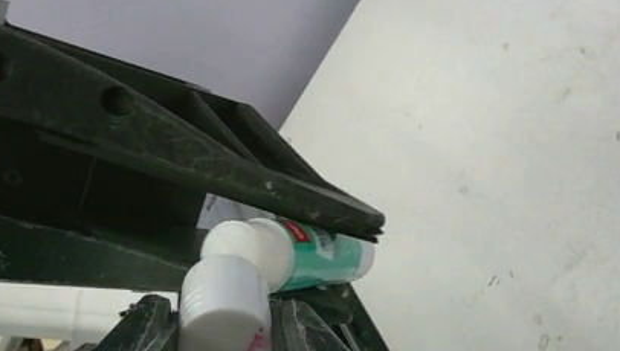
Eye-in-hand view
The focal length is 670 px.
Query: From point (x=576, y=58), how far is point (x=405, y=258) in centimetres? Roughly is fine. Digits only.
Result: 20
Query: What distance separates point (x=75, y=264) from point (x=416, y=49) in centimetres? Roughly is fine. Digits only.
Result: 52
Query: Estimate depth: point (x=576, y=113). Answer in centimetres. Roughly is fine. Digits only.
Result: 49
Query: Point (x=336, y=235) is how far from point (x=576, y=113) in centimetres? Roughly is fine. Digits only.
Result: 35
